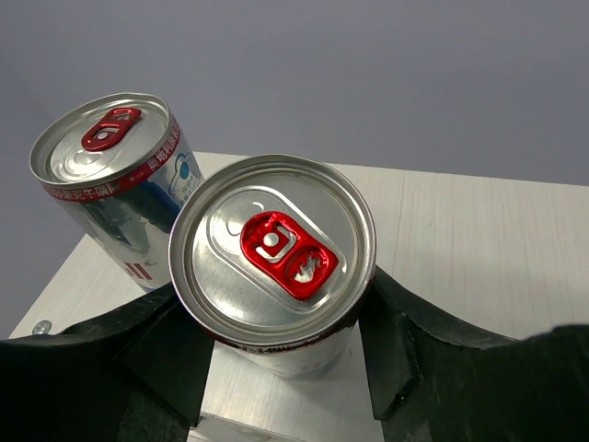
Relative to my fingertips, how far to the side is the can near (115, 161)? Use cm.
Left 5.5 centimeters.

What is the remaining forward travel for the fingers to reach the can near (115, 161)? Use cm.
0.7 centimeters.

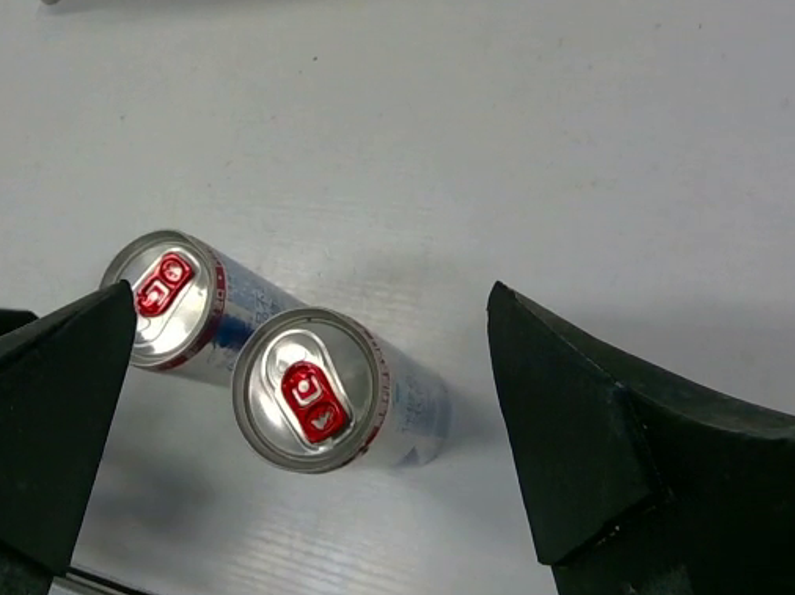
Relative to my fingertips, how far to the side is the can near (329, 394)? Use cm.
Right 0.5 centimeters.

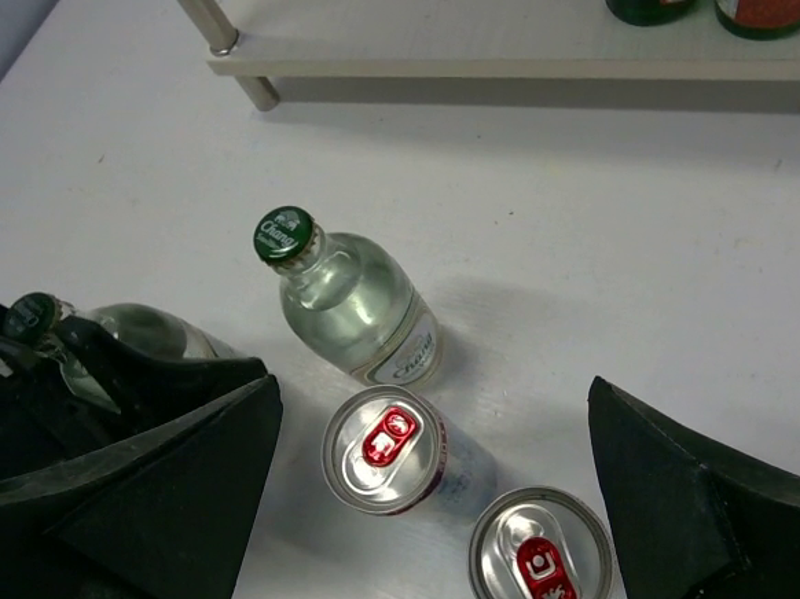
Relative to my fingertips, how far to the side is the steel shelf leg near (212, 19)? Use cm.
Left 18.3 centimeters.

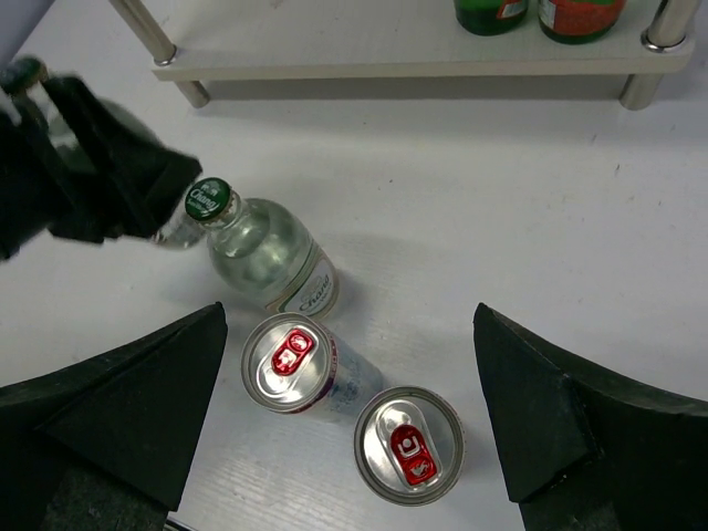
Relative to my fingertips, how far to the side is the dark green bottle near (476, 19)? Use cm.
Right 9.6 centimeters.

